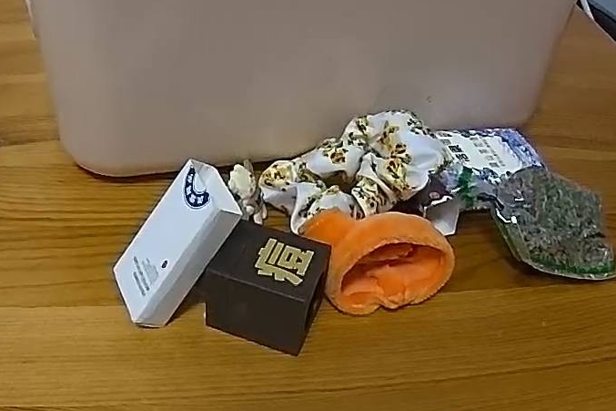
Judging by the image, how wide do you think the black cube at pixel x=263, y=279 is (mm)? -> ~42 mm.
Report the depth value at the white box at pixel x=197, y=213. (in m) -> ~0.240 m.
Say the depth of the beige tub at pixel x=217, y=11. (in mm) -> ~259 mm.
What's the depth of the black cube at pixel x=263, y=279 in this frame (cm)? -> ~24.2 cm.
